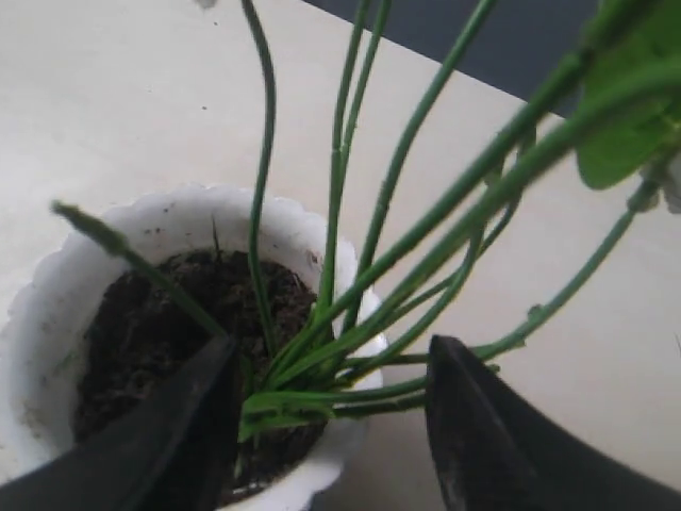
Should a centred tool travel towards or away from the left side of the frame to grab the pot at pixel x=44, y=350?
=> towards
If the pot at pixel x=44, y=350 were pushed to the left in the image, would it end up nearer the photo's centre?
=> no
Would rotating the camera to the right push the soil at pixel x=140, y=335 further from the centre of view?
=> yes
